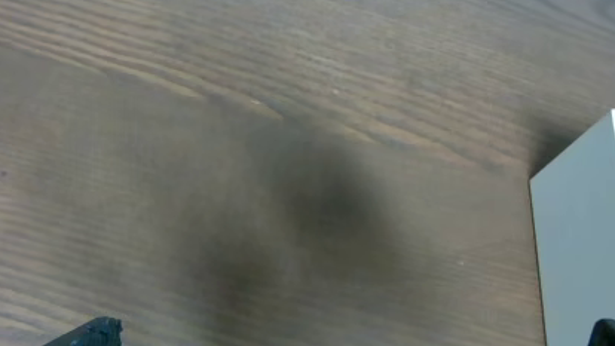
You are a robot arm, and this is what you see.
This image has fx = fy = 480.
depth check: the spot at (290, 269) vs the spot at (195, 70), which is farther
spot at (195, 70)
What's the depth to the spot at (345, 110), in meters? Roughly is fine.
0.38
Which one is deeper in the image, the spot at (563, 48) or the spot at (271, 70)?
spot at (563, 48)
Is the spot at (391, 85) in excess of 0.92 metres from the lens?
Nope
